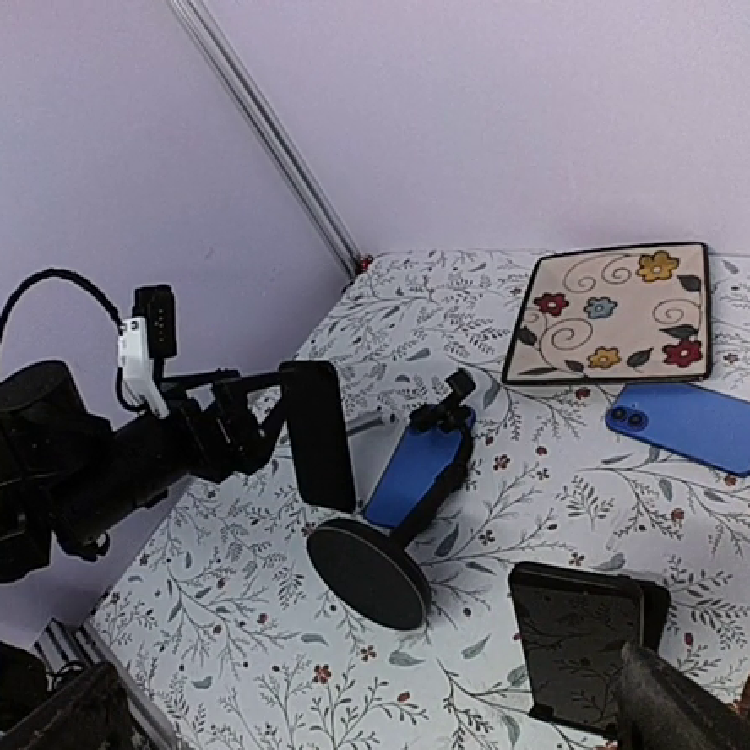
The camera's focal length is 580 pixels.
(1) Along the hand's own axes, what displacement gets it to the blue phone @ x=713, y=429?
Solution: 11.4 inches right, then 4.4 inches down, then 12.1 inches forward
